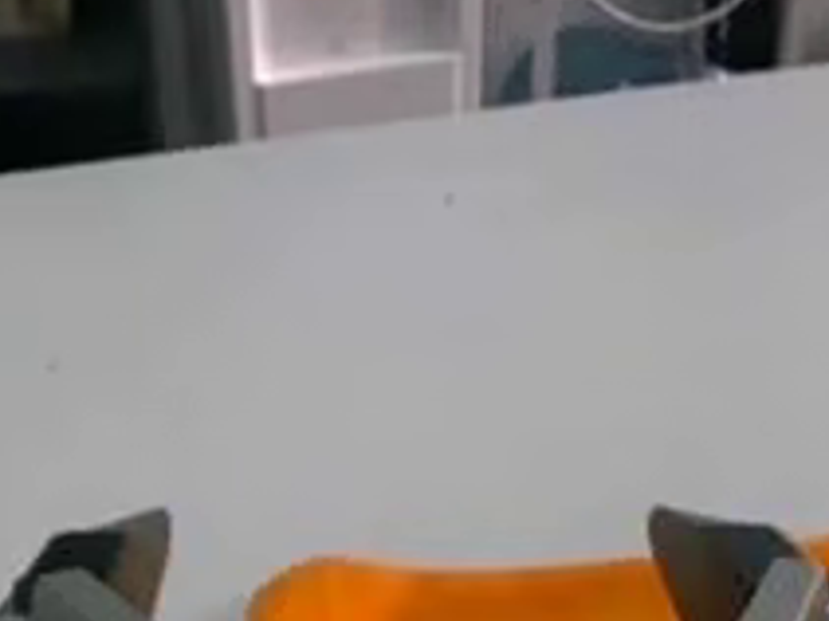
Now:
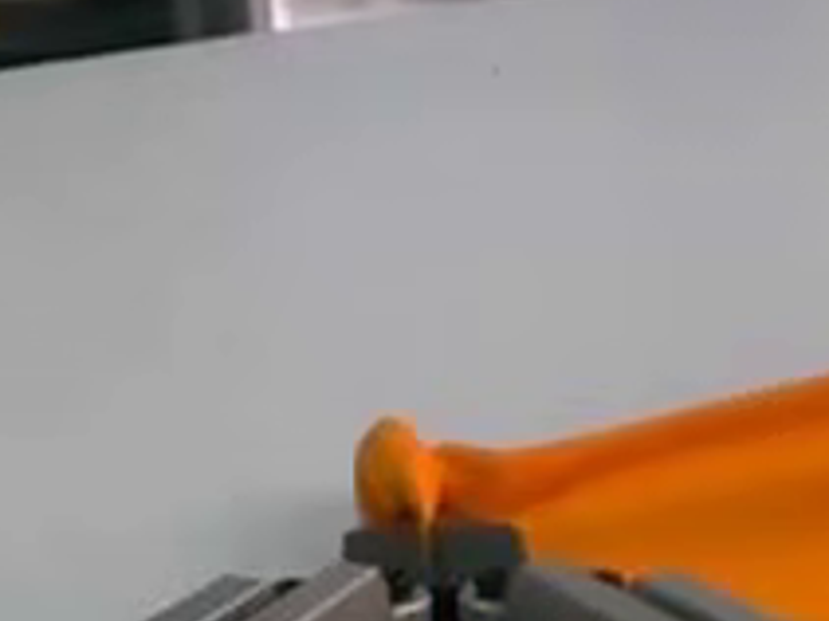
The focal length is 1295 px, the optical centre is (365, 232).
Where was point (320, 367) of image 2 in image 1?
[245, 546]
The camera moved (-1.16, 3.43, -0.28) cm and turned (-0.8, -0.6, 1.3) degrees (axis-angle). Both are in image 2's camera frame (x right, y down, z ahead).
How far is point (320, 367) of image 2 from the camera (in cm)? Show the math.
Same point in image 1: (245, 546)
Lens distortion: small
With the camera's turn undone = (245, 546) rotated by (0.8, 0.6, -1.3) degrees = (266, 529)
Parallax in y = 529 − 367 = 162 px
Pixels from centre = 529 − 232 = 297 px
Depth = (focal length × move down − pixels from centre × move ahead) ÷ parallax = (1295 × 3.43 − 297 × (-0.28)) ÷ 162 = (4441.85 − (-83.16)) ÷ 162 = 4525.01 ÷ 162 = 27.9 cm
